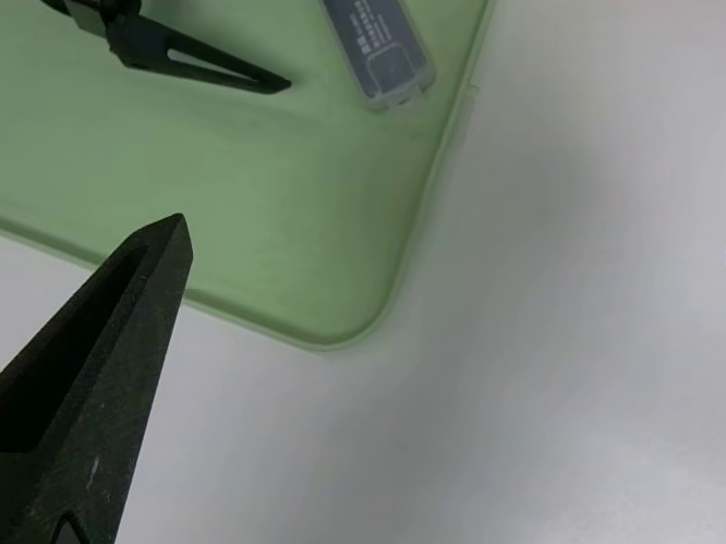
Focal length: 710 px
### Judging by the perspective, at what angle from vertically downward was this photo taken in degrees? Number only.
17

